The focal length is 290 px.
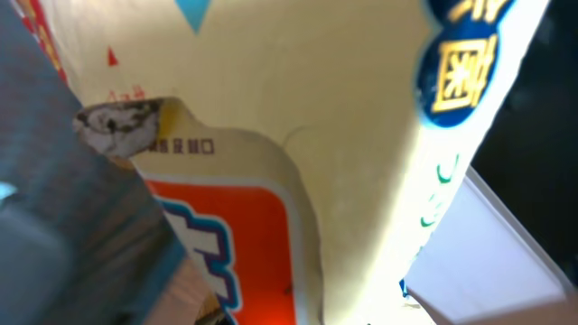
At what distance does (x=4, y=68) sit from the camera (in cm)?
24.1

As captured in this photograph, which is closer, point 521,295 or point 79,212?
point 79,212

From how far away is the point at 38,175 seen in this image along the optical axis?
312 millimetres

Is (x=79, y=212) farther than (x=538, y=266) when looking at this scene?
No

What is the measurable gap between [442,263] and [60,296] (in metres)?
0.875

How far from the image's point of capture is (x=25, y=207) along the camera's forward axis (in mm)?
341

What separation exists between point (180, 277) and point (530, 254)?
875 millimetres

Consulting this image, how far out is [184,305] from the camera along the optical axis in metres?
0.447

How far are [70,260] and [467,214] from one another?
79.4 centimetres

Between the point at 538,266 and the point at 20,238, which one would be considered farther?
the point at 538,266

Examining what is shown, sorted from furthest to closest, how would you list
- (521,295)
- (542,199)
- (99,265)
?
(521,295) → (542,199) → (99,265)

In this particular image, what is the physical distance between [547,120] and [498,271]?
1.561 feet

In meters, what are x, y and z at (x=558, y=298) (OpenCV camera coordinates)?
(0.780, 0.396, 0.849)

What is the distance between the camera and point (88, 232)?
0.349 meters

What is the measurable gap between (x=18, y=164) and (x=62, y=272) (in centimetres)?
13.1

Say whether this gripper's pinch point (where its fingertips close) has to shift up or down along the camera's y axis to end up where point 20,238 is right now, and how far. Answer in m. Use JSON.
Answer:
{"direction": "down", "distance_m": 0.052}

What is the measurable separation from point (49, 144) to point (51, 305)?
17.7 centimetres

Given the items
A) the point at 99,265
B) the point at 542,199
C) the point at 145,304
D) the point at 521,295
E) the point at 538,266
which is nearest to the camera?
the point at 99,265

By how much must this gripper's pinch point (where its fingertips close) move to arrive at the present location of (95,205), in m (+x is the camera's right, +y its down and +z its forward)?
(-0.217, 0.014, 0.229)

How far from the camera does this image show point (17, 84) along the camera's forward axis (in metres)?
0.249

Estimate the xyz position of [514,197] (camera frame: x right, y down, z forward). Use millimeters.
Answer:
(536, 83, 697)

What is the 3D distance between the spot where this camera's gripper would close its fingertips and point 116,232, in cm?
33.6

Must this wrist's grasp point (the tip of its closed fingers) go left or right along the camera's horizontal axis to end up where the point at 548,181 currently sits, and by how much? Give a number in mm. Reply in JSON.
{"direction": "right", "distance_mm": 585}

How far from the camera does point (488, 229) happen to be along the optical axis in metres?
0.742

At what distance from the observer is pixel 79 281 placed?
34.4 centimetres

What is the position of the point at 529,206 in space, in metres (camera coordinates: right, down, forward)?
(0.580, 0.106, 0.705)

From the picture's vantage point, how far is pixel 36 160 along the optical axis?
0.981ft
